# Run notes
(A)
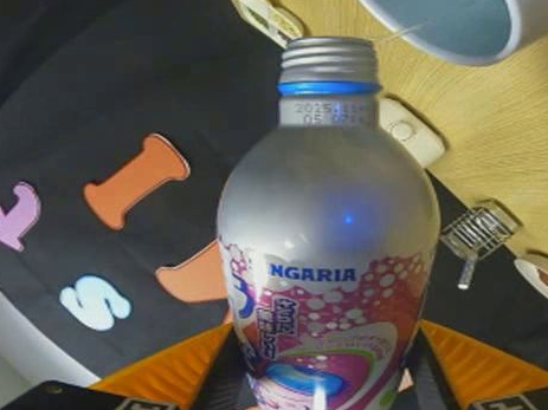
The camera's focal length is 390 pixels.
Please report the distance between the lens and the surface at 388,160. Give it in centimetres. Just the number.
9.7

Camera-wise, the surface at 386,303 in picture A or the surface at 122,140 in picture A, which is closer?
surface at 386,303 in picture A

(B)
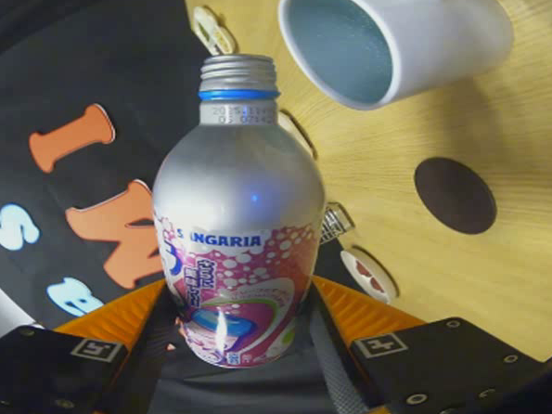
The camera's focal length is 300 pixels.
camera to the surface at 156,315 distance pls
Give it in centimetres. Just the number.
11.1

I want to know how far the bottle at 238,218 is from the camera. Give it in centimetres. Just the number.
9.1

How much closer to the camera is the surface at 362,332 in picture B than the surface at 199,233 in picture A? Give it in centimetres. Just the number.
68.4

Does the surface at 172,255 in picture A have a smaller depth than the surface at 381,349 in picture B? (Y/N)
N

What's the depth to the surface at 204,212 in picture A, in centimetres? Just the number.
77.3

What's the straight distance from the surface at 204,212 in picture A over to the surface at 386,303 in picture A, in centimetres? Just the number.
69.6

